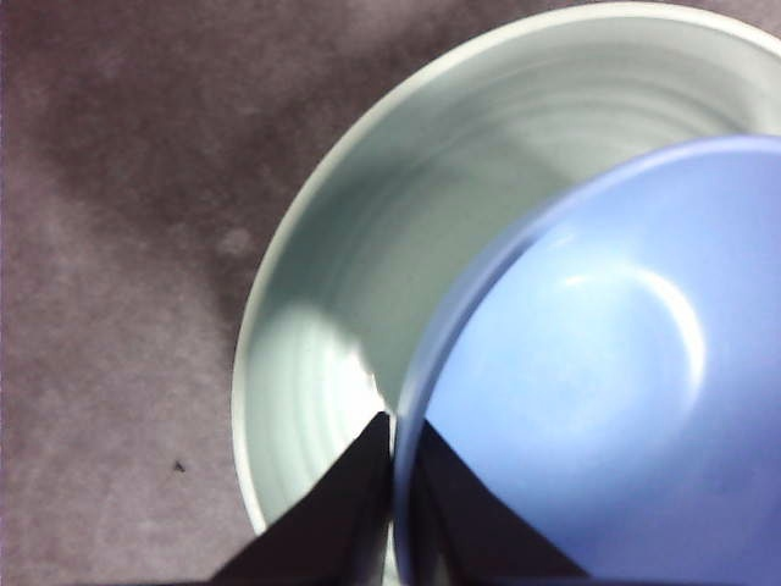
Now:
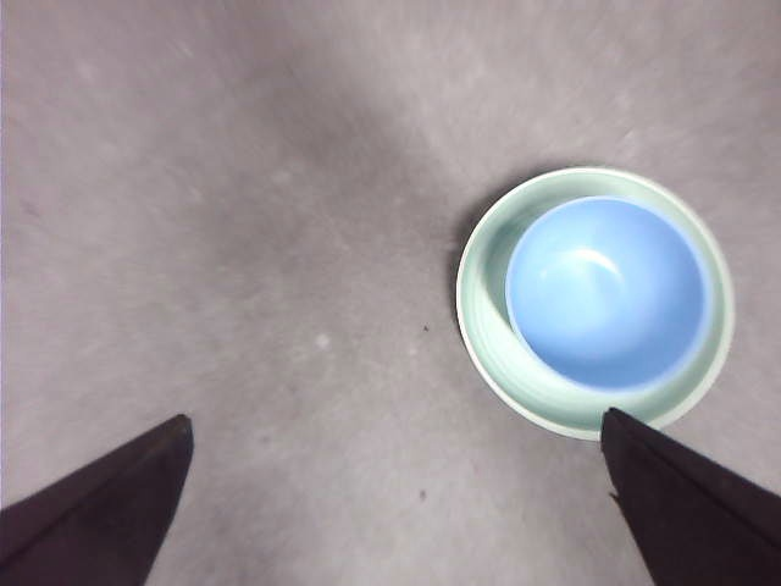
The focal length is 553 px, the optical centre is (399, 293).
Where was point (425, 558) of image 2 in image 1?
out of view
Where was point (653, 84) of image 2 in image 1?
out of view
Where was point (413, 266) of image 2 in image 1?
[119, 309]
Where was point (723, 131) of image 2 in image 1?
out of view
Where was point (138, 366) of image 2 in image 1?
out of view
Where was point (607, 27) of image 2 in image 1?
out of view
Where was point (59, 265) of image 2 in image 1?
out of view
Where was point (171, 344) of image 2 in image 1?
out of view
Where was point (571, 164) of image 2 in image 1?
out of view
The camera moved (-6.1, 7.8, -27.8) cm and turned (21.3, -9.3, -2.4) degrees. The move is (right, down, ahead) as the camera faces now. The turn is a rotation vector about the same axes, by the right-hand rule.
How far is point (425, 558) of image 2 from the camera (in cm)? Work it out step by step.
In image 1: out of view, so can't triangulate
Depth ≈ 39.5 cm
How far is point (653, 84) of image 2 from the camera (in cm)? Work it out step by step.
In image 1: out of view, so can't triangulate
Depth ≈ 44.1 cm
